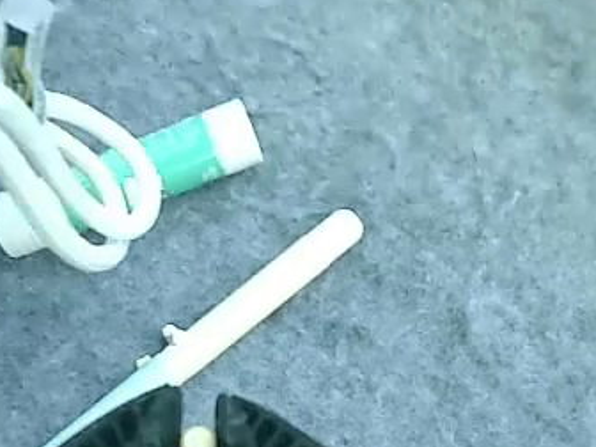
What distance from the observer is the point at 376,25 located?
25.0 centimetres

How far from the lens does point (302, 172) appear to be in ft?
0.81

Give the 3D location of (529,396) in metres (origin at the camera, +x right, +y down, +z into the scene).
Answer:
(0.071, 0.053, 0.248)

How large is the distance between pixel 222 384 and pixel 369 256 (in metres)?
0.06

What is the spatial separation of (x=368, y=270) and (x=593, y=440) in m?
0.09

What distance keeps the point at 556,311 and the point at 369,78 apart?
0.299 feet

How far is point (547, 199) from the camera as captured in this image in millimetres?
251

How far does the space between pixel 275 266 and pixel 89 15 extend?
96mm

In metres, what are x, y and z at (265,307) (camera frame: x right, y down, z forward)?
(-0.010, 0.025, 0.238)

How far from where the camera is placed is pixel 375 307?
24.7 centimetres

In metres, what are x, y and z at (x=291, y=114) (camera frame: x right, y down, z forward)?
(-0.002, -0.033, 0.248)

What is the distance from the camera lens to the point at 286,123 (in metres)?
0.25

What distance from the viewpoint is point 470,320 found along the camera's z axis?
0.813 ft

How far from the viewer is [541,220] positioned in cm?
25.0

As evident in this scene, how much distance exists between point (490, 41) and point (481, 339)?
91 millimetres

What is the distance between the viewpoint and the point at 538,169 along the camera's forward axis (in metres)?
0.25

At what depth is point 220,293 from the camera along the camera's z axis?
24.5 centimetres
